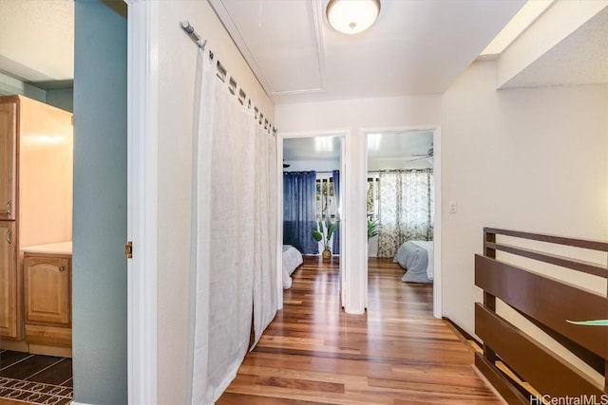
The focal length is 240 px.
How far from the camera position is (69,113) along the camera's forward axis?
215 centimetres

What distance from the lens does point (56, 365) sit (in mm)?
1738

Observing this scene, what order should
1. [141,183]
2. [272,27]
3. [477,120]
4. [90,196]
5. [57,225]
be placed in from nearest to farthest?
1. [141,183]
2. [90,196]
3. [272,27]
4. [57,225]
5. [477,120]

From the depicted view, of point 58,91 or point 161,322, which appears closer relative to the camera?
point 161,322

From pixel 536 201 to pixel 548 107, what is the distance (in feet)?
3.04

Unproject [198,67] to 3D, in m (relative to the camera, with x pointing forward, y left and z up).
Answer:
(1.30, 0.58, 0.74)

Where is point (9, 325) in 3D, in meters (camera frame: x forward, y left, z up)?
(1.78, 2.23, -0.94)

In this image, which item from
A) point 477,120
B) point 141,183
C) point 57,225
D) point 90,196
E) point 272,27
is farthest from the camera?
point 477,120

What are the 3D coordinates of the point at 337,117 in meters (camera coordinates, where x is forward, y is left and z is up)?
(2.71, -0.39, 0.99)

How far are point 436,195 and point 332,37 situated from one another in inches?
73.0

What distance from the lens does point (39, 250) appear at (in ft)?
5.84

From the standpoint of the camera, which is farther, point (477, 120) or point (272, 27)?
point (477, 120)

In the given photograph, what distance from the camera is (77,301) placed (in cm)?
128

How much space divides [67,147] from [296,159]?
411 cm

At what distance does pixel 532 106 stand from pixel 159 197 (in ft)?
10.9

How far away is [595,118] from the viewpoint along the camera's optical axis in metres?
2.24

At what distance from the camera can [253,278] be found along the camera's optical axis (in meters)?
1.92

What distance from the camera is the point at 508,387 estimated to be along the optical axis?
4.65ft

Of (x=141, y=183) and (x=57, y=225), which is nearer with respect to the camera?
(x=141, y=183)

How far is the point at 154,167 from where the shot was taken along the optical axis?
99 cm

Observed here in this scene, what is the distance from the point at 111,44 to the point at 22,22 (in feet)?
3.33

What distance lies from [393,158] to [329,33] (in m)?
4.30

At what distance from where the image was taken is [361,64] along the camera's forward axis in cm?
201
